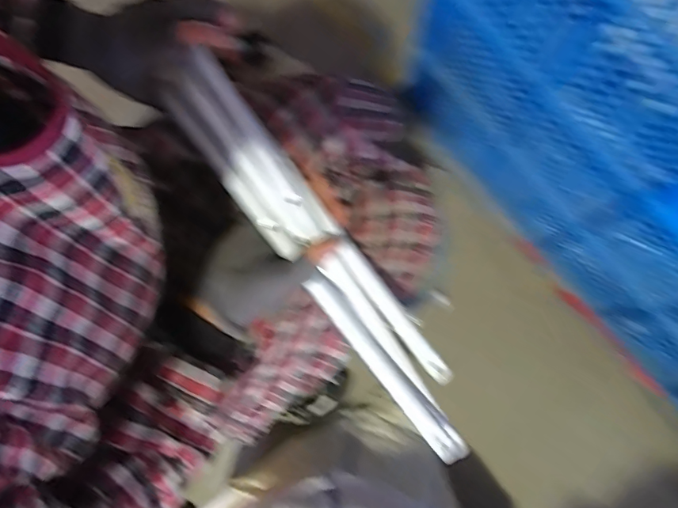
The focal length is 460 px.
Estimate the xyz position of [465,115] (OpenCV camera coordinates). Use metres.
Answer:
(0.188, -0.207, 0.710)

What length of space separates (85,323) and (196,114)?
0.803ft

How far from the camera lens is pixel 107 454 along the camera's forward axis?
1.039ft

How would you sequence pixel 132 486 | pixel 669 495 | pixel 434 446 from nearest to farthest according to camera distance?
pixel 132 486 → pixel 434 446 → pixel 669 495

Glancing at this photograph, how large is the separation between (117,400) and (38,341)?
0.151 meters

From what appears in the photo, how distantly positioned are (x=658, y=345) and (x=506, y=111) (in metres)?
0.399

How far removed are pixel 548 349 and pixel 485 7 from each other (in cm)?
59.1

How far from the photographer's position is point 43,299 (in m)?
0.199

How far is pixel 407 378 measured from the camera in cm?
39.0

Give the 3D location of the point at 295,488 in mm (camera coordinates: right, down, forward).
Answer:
(-58, 310, 608)

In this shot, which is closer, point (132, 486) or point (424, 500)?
point (132, 486)

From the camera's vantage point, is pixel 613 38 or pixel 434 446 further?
pixel 613 38

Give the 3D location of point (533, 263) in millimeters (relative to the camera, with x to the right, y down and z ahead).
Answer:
(333, 16, 824)

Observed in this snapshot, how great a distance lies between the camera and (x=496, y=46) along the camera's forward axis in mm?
567

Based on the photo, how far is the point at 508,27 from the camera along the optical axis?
1.746ft

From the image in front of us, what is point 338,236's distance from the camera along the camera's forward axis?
406 mm

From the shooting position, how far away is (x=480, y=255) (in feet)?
2.903

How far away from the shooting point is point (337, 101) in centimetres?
42.2

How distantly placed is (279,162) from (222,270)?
11.0cm

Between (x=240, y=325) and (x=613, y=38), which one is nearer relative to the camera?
(x=240, y=325)

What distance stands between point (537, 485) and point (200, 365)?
0.704 metres

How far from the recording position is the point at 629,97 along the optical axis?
463mm

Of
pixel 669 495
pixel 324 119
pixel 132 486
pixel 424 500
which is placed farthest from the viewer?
pixel 669 495
